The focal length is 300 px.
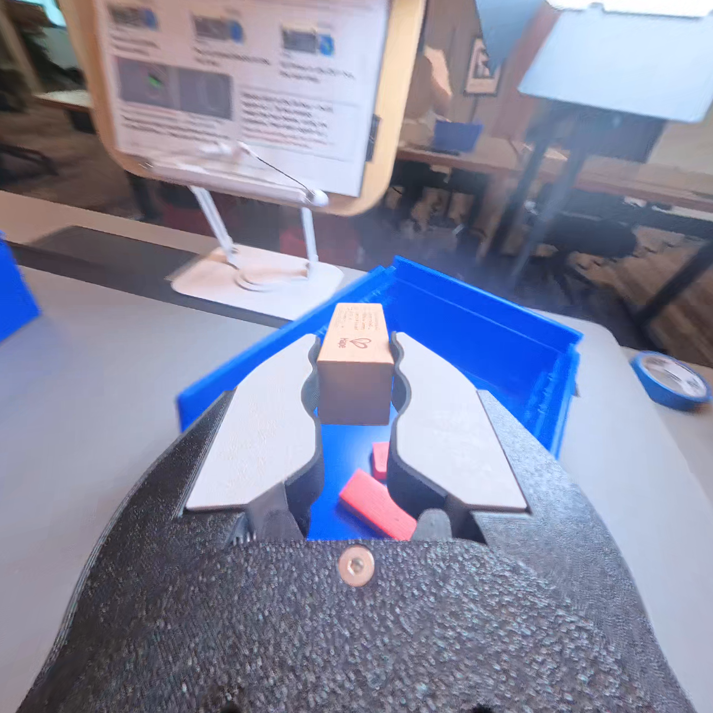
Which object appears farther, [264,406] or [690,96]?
[690,96]

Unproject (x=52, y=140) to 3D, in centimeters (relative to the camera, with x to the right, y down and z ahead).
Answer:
(-333.4, -236.1, 327.7)

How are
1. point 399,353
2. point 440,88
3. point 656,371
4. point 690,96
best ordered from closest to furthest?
point 399,353
point 690,96
point 656,371
point 440,88

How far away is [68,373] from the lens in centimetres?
31.8

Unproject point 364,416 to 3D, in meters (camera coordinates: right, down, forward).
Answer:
(0.003, 0.025, 0.125)

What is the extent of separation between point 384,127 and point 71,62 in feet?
20.755

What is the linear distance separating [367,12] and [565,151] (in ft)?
6.492

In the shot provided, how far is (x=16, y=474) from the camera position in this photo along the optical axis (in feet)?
0.797

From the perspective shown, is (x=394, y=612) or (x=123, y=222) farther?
(x=123, y=222)

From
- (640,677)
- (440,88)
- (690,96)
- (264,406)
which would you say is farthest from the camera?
(440,88)

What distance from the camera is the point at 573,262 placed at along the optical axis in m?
2.177

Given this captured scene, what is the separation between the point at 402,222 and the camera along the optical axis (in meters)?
2.296

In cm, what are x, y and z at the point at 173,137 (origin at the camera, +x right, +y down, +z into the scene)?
(-20.0, -24.0, 32.7)

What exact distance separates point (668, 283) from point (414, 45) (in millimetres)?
2245

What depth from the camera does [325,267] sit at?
51.7 cm

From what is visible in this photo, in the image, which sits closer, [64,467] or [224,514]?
[224,514]

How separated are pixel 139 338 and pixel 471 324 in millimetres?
396

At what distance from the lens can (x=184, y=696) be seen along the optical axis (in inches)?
1.48

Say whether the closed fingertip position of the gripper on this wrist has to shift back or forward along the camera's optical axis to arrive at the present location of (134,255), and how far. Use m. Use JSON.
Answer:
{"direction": "forward", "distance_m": 0.348}

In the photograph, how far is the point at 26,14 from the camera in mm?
3542

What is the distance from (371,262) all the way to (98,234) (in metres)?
1.571

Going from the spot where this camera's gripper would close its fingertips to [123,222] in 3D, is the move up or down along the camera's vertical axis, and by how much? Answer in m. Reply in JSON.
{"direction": "up", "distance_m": 0.247}

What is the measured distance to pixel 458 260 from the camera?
6.640ft

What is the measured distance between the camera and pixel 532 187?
3.773 ft

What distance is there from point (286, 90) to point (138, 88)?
0.533 feet

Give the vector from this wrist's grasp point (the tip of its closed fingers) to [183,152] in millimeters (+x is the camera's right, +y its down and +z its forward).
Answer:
(-191, -217, 186)

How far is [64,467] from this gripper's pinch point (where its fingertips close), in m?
0.284
